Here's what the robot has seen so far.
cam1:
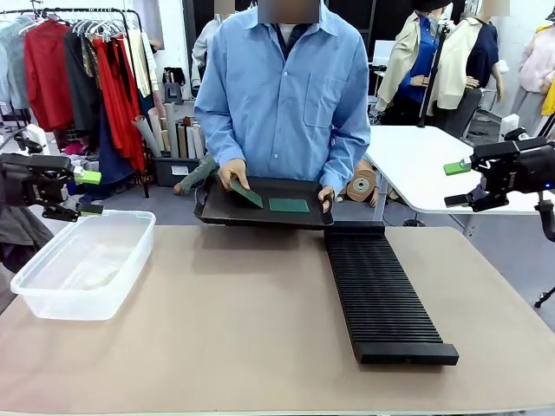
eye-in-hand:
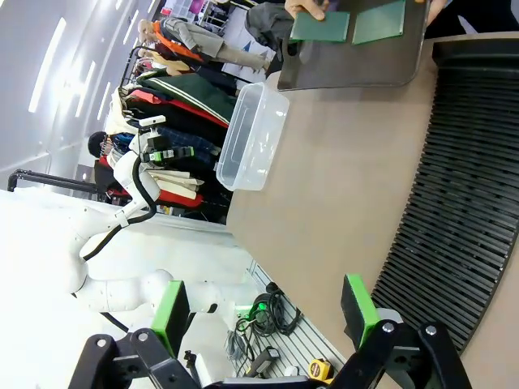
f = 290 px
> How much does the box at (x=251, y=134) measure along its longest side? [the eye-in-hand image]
Approximately 30.1 cm
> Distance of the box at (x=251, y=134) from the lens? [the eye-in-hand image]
Approximately 78.5 cm
